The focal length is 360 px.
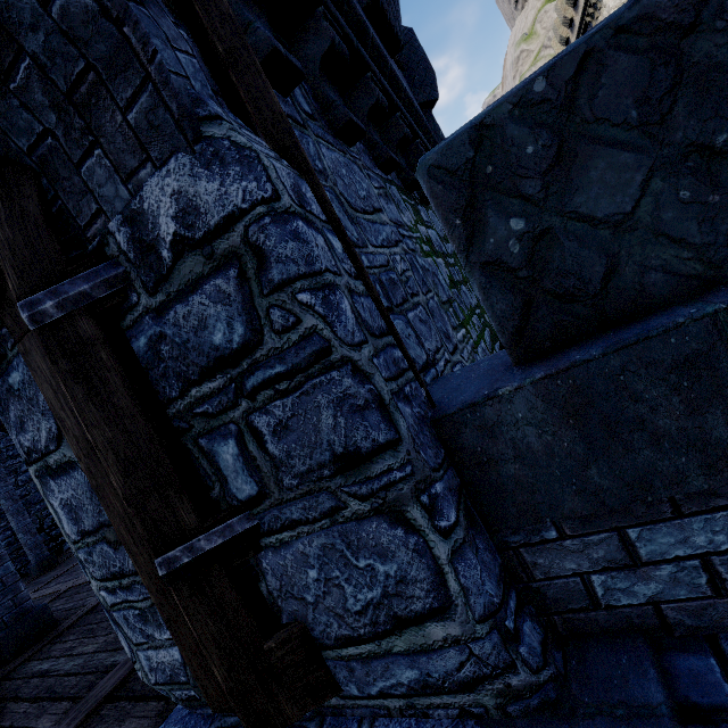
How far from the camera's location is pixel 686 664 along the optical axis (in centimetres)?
119

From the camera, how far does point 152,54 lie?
1.20 metres

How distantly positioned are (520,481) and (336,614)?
0.91 metres

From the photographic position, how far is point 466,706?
1.33 metres

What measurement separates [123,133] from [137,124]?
0.08 metres

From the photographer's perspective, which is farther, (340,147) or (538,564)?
(340,147)

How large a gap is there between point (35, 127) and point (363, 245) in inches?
63.2

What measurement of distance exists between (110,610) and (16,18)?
2.81m

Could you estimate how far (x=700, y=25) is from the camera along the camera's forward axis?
114 cm

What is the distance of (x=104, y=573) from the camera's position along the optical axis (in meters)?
2.11

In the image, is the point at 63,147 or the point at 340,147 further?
the point at 340,147

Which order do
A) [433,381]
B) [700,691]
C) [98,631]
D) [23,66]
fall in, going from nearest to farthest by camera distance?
[700,691] < [23,66] < [433,381] < [98,631]

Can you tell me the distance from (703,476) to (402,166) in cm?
462

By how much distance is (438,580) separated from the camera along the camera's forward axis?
1.26 metres

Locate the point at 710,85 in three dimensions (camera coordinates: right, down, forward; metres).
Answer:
(1.10, -0.88, 1.16)

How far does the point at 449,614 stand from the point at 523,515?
45 centimetres

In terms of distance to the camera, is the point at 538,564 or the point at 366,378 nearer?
the point at 366,378

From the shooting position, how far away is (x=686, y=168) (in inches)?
48.0

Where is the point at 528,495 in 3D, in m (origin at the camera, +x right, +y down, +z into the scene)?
(0.62, 0.50, 1.38)

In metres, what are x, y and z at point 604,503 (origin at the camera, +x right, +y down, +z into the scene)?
(0.85, 0.49, 1.28)

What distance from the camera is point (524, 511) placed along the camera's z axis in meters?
1.40

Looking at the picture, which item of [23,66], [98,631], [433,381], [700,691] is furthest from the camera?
[98,631]

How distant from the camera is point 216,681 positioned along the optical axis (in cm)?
187
